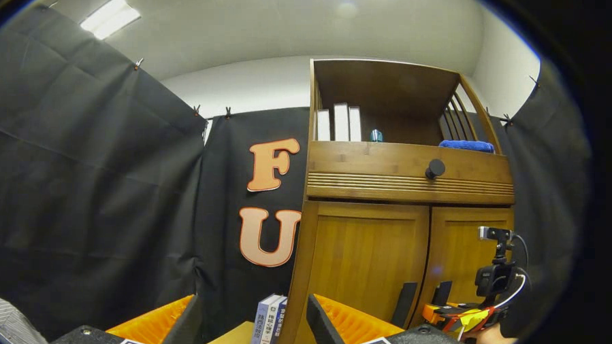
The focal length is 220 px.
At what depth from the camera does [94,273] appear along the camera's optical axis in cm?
38.1

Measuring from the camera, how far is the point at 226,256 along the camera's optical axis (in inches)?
37.92

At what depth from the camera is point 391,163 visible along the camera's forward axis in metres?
0.456

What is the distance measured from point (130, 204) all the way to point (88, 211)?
0.629 ft

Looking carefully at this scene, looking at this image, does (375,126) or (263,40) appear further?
(263,40)

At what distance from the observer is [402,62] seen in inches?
25.94

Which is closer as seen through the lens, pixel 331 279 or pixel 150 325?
pixel 150 325

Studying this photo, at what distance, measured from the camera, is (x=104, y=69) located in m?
0.549

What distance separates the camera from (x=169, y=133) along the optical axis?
92.2 cm

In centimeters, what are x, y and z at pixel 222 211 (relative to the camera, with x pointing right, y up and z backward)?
(-41.8, -22.5, -102.9)

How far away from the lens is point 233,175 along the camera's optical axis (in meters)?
1.087

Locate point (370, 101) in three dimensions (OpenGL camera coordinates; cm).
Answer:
(28.2, 33.2, -84.8)

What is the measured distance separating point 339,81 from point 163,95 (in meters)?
0.883

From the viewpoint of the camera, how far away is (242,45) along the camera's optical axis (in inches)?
76.90

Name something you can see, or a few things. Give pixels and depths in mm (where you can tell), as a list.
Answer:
- round black knob (436,168): 402 mm
- wooden shoe cabinet (367,263): 386 mm
- striped sleeve (0,317)
- blue cloth (466,145)

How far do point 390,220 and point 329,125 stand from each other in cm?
35.4

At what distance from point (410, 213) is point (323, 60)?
2.066 ft

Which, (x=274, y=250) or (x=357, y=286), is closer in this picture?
(x=357, y=286)
